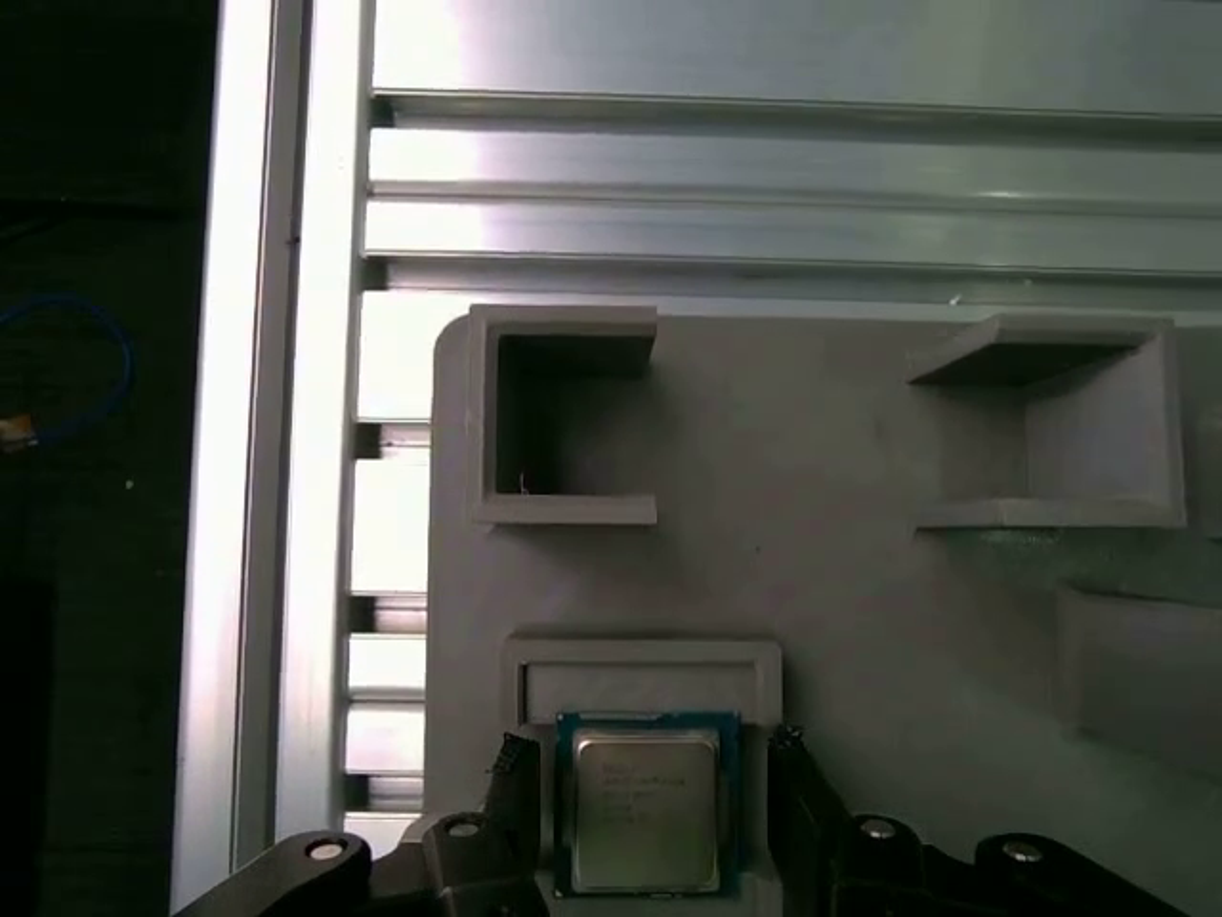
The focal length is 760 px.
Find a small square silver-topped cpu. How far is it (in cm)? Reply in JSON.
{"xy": [642, 816], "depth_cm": 15.0}
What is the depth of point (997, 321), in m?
0.135
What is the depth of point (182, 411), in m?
1.015
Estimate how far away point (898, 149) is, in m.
0.184
